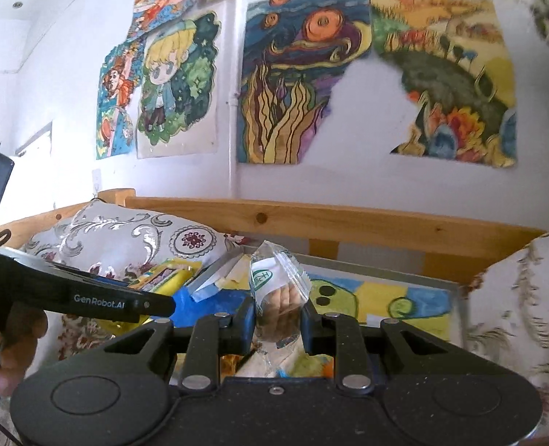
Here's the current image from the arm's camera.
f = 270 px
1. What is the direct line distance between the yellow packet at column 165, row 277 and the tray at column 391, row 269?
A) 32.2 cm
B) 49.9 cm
A
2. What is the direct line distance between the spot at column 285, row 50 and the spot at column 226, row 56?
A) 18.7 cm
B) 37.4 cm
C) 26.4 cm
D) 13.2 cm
D
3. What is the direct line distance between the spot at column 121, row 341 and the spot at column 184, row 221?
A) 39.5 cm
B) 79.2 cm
A
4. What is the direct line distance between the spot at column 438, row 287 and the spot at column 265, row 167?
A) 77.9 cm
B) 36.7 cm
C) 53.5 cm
B
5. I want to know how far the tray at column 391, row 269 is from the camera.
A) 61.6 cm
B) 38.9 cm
B
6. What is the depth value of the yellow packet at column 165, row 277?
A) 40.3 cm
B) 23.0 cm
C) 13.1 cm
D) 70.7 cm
B
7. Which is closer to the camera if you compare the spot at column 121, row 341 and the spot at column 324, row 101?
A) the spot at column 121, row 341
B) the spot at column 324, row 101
A
